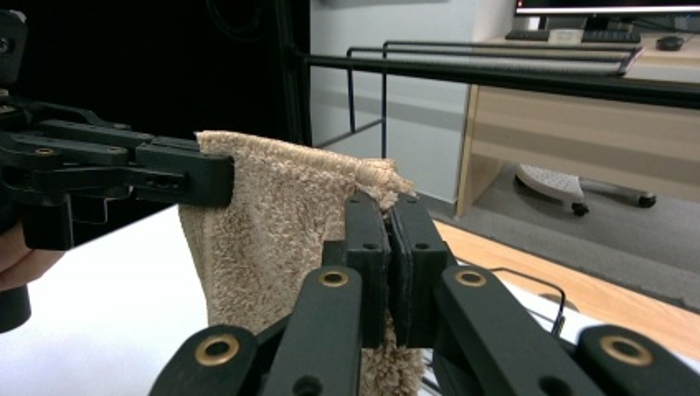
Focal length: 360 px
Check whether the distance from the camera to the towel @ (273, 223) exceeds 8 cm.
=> yes
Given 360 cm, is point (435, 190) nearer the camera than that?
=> yes
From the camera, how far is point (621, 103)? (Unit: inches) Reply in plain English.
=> From the viewpoint of this photo, point (621, 103) is 44.1 in away.
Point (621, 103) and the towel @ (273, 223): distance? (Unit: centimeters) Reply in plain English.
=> A string stretched from point (621, 103) to the towel @ (273, 223) would measure 135.2 cm.
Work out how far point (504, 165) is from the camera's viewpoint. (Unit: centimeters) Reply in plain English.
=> The depth of point (504, 165) is 207.7 cm.
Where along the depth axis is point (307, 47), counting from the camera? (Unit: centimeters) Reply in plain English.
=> Point (307, 47) appears at a camera distance of 148.9 cm.
